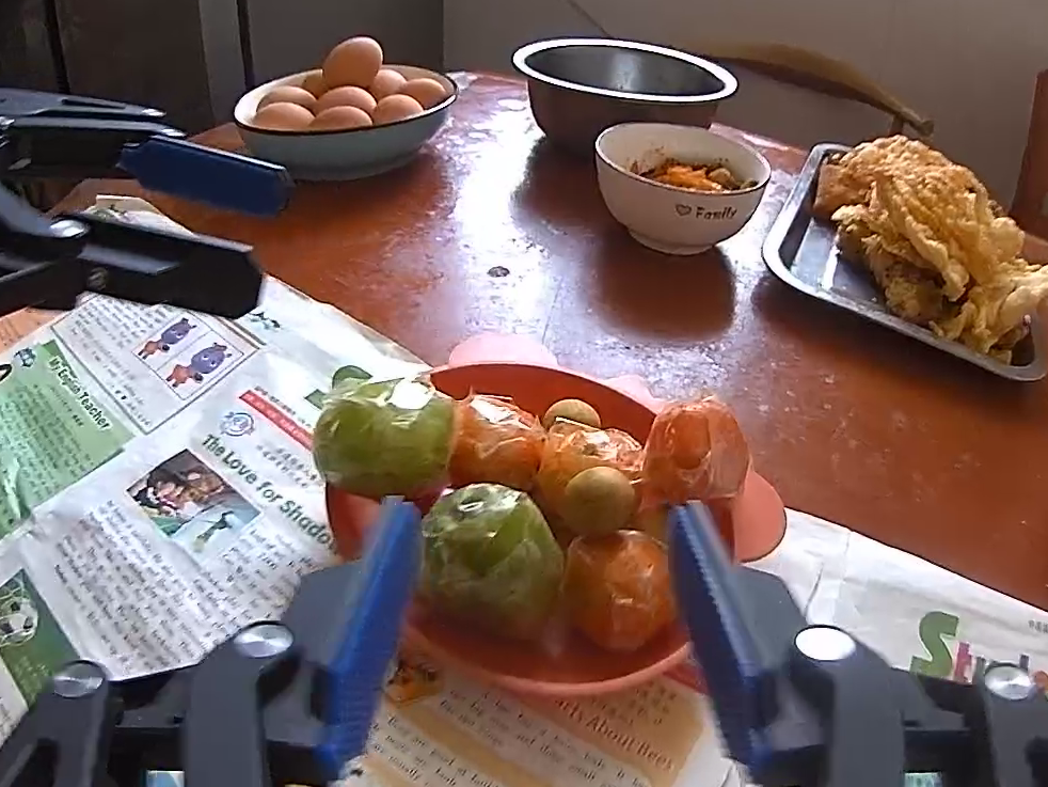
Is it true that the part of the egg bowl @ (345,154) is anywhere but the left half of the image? No.
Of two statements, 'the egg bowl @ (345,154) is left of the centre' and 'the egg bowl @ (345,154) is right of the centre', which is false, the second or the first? The second.
